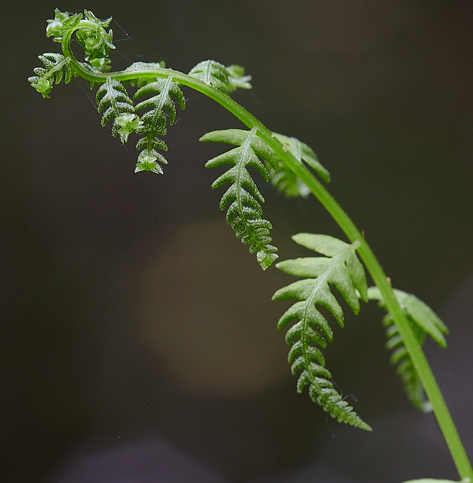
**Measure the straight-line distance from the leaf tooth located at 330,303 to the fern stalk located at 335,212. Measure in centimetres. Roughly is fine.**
2 centimetres

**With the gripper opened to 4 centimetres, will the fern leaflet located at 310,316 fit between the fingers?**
yes

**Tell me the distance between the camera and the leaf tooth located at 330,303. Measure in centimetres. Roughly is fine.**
11 centimetres

